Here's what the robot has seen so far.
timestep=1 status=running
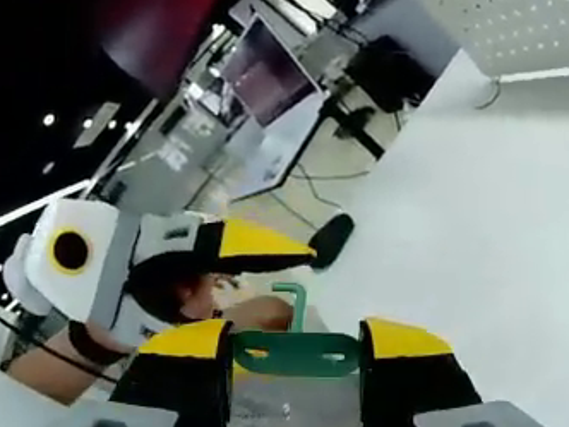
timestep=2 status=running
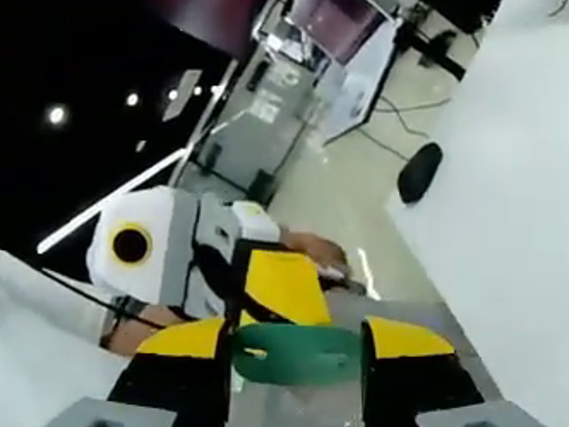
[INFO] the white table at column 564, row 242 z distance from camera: 22.6 centimeters.
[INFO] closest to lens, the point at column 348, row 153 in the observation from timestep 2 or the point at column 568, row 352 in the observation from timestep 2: The point at column 568, row 352 in the observation from timestep 2.
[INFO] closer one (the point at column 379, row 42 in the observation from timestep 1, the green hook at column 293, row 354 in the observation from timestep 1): The green hook at column 293, row 354 in the observation from timestep 1.
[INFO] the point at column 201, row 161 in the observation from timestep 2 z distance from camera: 541.8 centimeters.
